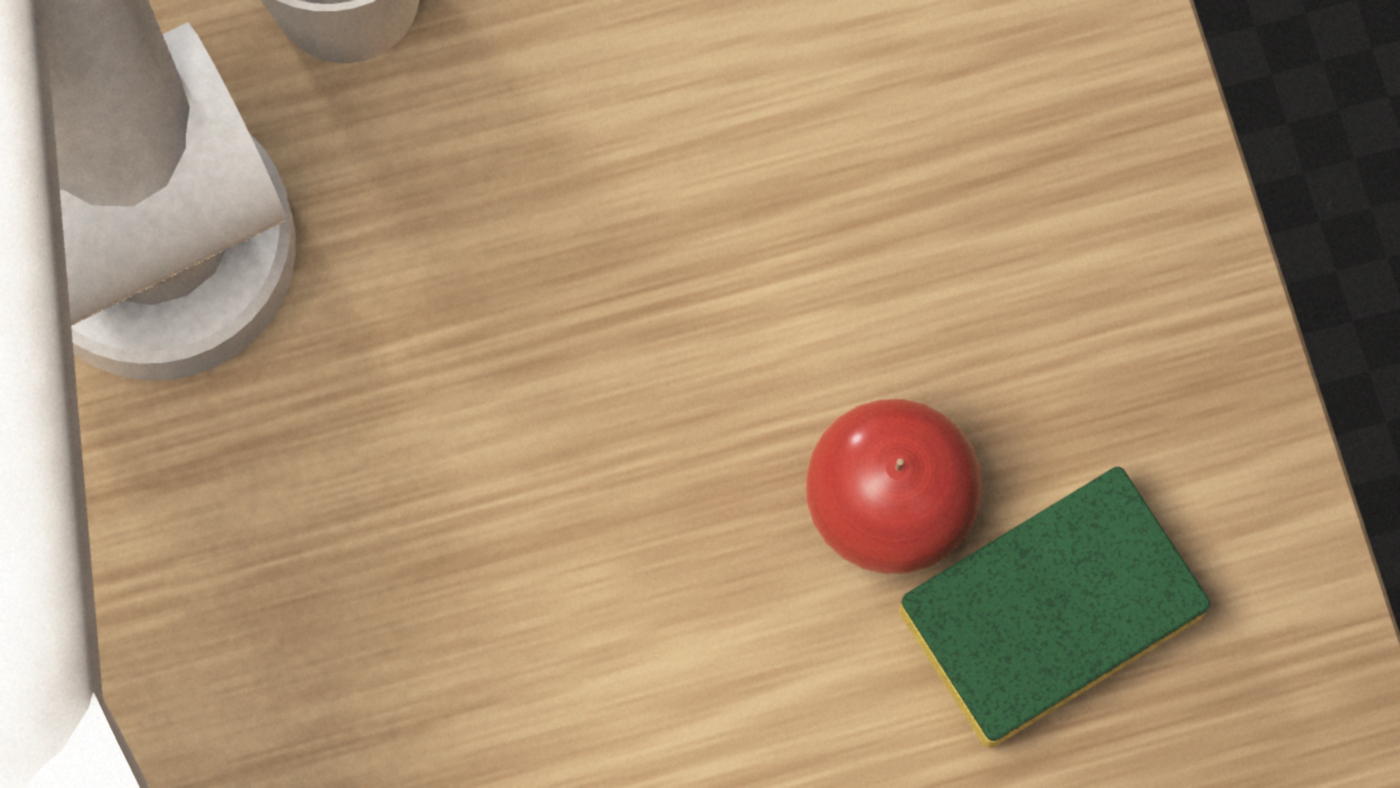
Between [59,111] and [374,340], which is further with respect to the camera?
[374,340]

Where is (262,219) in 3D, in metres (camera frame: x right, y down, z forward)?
(-0.168, -0.067, 1.579)

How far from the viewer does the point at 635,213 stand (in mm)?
1697

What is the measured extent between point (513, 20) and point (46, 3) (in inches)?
12.72

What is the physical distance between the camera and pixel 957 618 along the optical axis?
1.63 m

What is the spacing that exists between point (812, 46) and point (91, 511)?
0.35 m

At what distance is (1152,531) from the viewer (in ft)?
5.39

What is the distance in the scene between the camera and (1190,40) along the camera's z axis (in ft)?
5.64

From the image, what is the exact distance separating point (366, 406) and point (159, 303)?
0.10 metres

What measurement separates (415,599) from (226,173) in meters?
0.20

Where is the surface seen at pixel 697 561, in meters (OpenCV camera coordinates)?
(-0.001, 0.068, 1.662)

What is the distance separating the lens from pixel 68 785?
4.561ft

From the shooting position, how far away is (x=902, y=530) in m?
1.61

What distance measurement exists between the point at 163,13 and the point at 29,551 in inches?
15.81

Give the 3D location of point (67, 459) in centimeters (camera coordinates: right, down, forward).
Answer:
(-21.2, 2.2, 138.2)

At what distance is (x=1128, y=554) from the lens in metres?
1.64

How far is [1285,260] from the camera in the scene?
251.3 cm

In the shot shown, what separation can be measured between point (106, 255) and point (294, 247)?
13.9cm

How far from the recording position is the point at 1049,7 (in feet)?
5.65

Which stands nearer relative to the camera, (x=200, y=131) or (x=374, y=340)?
(x=200, y=131)
